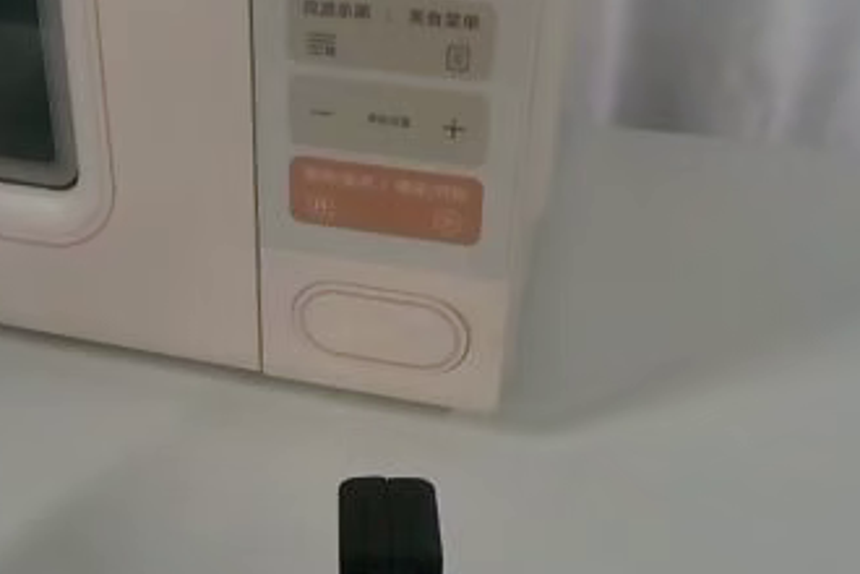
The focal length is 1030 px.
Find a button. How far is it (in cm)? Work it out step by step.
Location: (368, 324)
Edge pixels: (296, 312), (469, 340)
Apparent size = √((469 − 296)² + (340 − 312)²) = 175 px
Actual size ≈ 5.7 cm
Distance = focal length × actual size / apparent size = 1030 × 5.7 / 175 = 33.5 cm
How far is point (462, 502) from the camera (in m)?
0.32
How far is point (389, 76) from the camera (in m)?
0.29
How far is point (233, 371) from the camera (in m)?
0.38
